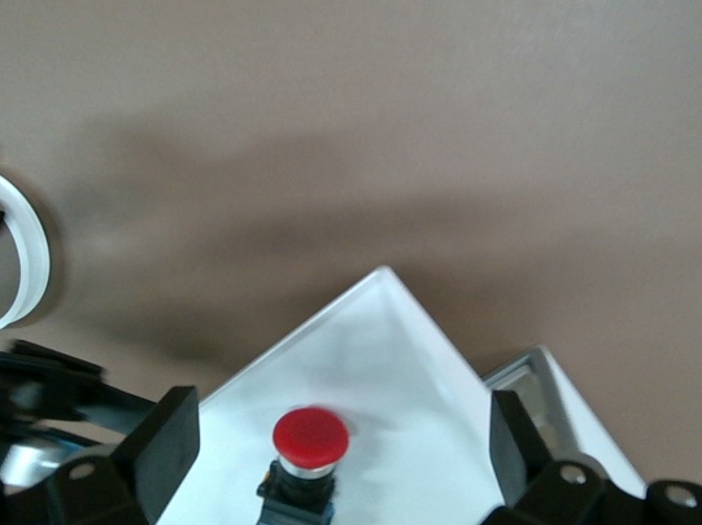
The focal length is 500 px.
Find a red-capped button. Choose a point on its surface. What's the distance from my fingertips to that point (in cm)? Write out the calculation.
Where the fingertips would meet: pixel (349, 403), depth ~ 16.4 cm
Red-capped button: pixel (310, 438), depth ~ 25.1 cm
Forward = object depth - fingertip depth = 25.1 - 16.4 = 8.7 cm
Right of the fingertips ~ -2.5 cm
Down from the fingertips ~ 5.0 cm
Distance = sqrt(forward**2 + right**2 + down**2) = sqrt(8.7**2 + (-2.5)**2 + 5.0**2) = 10.3 cm
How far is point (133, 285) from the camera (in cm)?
44.5
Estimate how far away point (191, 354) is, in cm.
44.9
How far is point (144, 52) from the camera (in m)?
0.399
